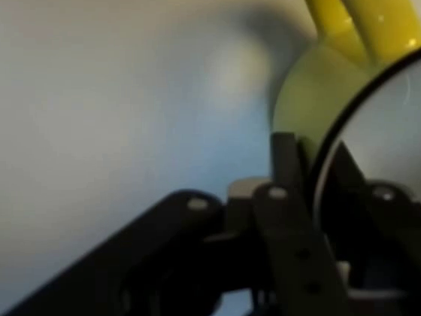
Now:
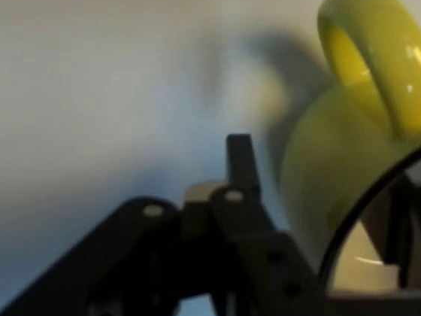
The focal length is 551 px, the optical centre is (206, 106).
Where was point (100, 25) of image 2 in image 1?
out of view
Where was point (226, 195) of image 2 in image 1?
on the gripper
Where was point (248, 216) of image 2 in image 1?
on the gripper
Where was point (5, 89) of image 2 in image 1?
out of view
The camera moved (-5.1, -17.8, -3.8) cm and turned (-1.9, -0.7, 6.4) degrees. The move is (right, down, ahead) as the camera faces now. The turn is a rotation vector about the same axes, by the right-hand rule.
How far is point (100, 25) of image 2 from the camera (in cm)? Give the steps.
Same point in image 1: out of view, so can't triangulate
Depth ≈ 17.4 cm
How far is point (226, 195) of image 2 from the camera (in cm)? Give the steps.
Same point in image 1: it moves with the camera, so can't triangulate
Depth ≈ 12.8 cm
